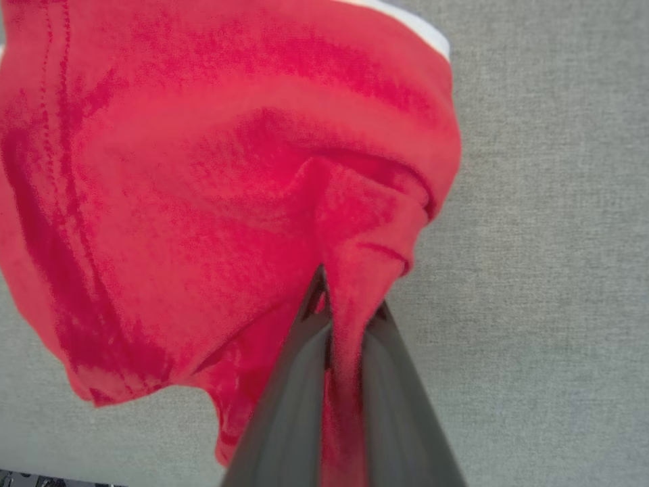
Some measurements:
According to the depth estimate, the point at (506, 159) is 13.3 cm from the camera.
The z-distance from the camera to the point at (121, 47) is 14.1 cm.
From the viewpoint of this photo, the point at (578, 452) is 15.6 cm away.
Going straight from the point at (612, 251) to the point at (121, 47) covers 22.6 cm.
